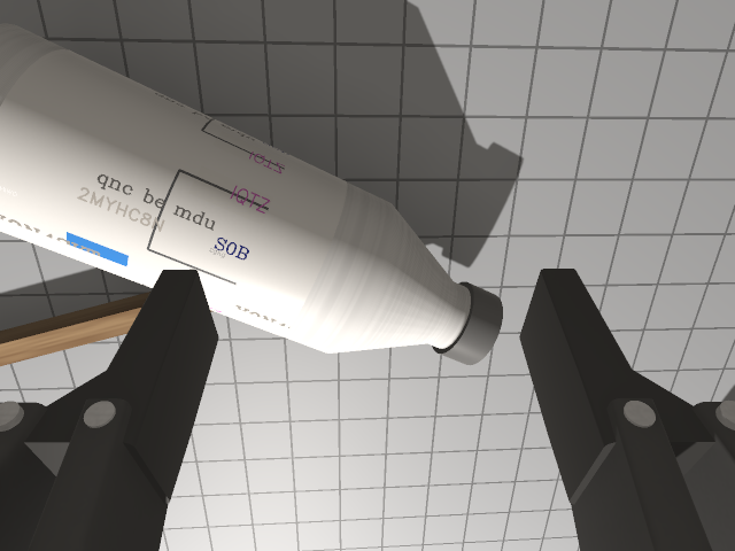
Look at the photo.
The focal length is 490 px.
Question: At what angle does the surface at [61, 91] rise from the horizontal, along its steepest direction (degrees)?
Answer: 53

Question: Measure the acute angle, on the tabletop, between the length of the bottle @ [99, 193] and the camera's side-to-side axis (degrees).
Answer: 27

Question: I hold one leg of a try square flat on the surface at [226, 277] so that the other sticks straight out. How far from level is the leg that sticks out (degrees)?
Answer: 82

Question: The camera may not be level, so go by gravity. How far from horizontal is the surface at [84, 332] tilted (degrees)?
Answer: 0

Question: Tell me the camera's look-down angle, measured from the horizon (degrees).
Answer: 64

